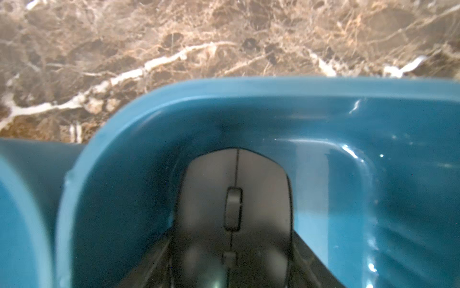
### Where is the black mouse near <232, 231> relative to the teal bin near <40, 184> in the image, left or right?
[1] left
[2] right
2

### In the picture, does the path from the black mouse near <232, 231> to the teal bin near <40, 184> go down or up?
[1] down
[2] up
2

